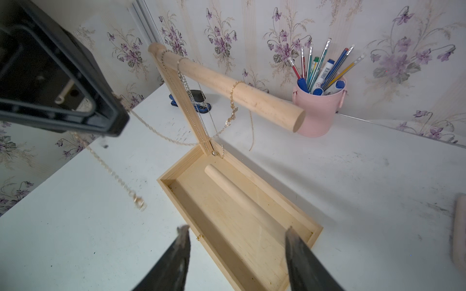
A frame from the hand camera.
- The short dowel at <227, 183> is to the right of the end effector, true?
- no
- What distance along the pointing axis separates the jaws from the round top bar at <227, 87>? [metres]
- 0.098m
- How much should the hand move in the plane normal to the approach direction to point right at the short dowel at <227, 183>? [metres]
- left: 0.010m; down: 0.045m
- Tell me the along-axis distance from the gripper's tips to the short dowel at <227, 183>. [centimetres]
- 10.0cm
